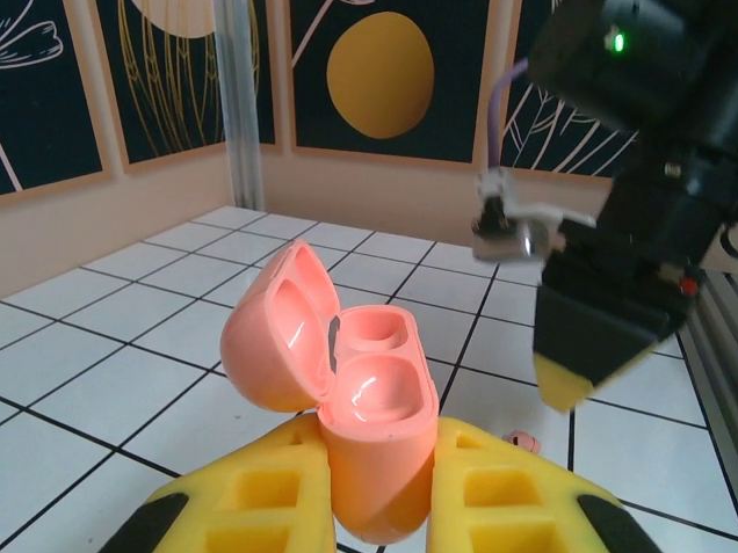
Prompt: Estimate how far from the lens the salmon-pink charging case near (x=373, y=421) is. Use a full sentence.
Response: Relative to the camera, the salmon-pink charging case near (x=373, y=421) sits at a depth of 0.081 m.

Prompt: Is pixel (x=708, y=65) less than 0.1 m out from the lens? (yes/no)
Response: no

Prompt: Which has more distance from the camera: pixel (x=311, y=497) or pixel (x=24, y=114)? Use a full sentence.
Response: Given pixel (x=24, y=114) and pixel (x=311, y=497), the farther one from the lens is pixel (x=24, y=114).

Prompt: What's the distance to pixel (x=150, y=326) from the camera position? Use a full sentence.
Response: Pixel (x=150, y=326) has a depth from the camera of 0.471 m.

